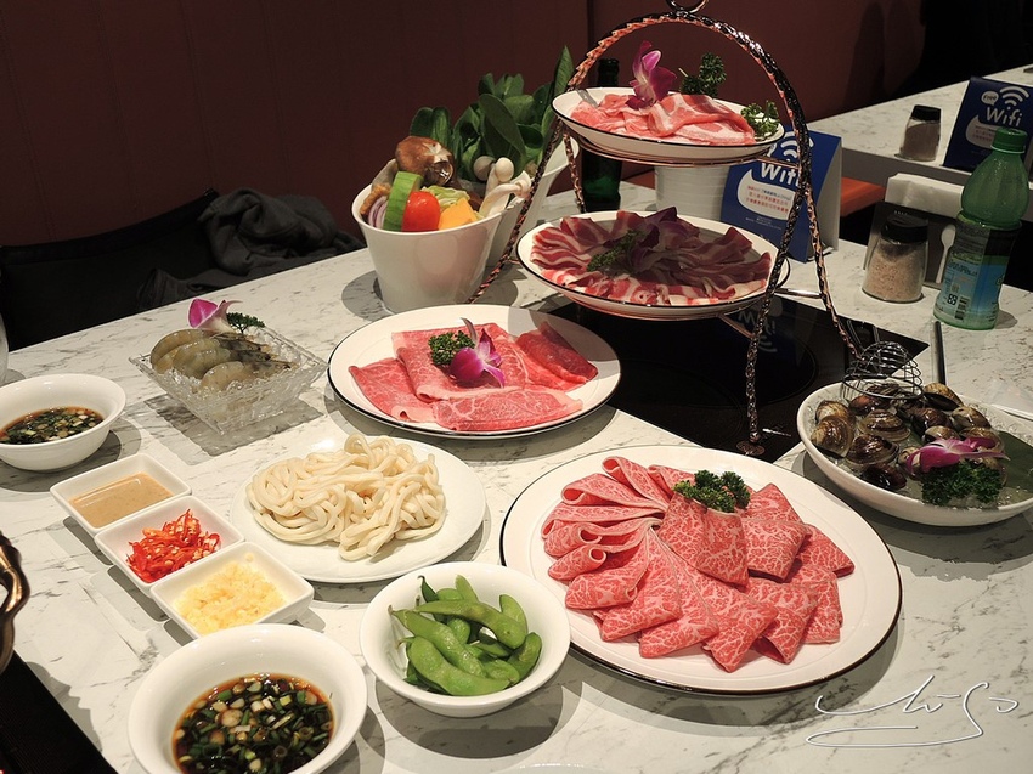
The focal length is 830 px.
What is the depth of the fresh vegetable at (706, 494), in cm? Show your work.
Edges: (675, 483), (748, 506)
Actual size: about 5.6 cm
Size in pixels = sqrt((748 - 675)^2 + (506 - 483)^2) = 77 px
Distance = focal length * actual size / size in pixels = 830 * 5.6 / 77 = 60.4 cm
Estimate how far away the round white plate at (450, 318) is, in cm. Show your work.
Edges: (326, 371), (621, 371)
Actual size: about 30.0 cm
Size in pixels = 621 - 326 = 295 px
Distance = focal length * actual size / size in pixels = 830 * 30.0 / 295 = 84.4 cm
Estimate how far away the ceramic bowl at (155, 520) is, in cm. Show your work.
Edges: (117, 566), (213, 510)
Actual size: about 8.0 cm
Size in pixels = sqrt((213 - 117)^2 + (566 - 510)^2) = 111 px
Distance = focal length * actual size / size in pixels = 830 * 8.0 / 111 = 59.8 cm
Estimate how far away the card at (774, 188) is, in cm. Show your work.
Edges: (790, 131), (790, 258)
Actual size: about 19.0 cm
Size in pixels = 258 - 131 = 127 px
Distance = focal length * actual size / size in pixels = 830 * 19.0 / 127 = 124.2 cm
